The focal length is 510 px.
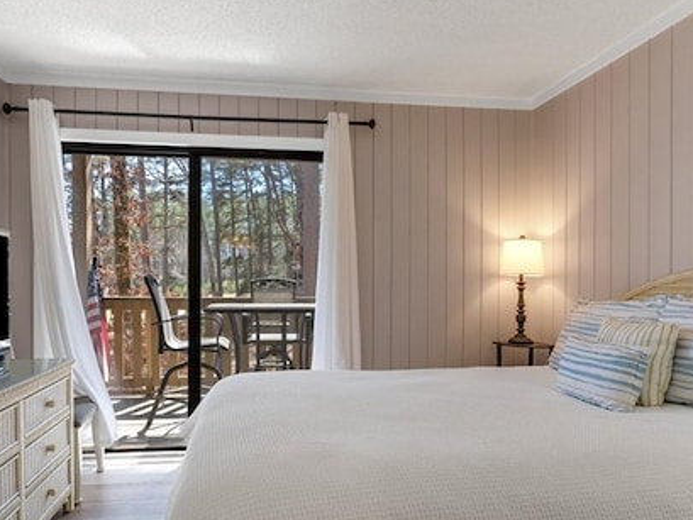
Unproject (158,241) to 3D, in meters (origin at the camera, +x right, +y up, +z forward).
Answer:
(-1.32, 0.13, 3.46)

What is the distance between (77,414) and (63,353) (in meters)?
0.55

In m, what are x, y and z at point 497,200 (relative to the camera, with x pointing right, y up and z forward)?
(1.07, 0.42, 3.82)

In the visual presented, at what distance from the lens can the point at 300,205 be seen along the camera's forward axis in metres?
3.71

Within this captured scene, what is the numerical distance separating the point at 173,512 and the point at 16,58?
296 cm

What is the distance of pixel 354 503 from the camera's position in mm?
1102

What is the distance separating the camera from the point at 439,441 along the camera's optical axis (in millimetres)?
1412

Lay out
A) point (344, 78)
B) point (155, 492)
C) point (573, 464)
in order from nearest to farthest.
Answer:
point (573, 464), point (155, 492), point (344, 78)

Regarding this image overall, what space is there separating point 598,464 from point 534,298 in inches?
102

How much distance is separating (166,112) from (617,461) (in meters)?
3.10

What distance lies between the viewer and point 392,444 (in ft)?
4.50

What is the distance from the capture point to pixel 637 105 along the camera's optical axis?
2917 millimetres

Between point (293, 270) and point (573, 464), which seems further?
point (293, 270)

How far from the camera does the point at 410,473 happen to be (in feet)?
3.97

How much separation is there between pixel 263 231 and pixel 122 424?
1.73m

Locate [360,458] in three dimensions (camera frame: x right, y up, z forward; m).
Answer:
(0.03, -0.50, 1.26)

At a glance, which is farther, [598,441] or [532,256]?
[532,256]

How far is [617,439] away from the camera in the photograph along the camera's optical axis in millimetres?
1472

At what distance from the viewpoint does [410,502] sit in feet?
3.72

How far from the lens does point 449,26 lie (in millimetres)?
2757

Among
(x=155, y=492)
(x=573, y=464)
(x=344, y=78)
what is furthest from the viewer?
(x=344, y=78)

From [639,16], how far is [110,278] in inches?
135

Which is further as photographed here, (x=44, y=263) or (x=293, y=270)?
(x=293, y=270)
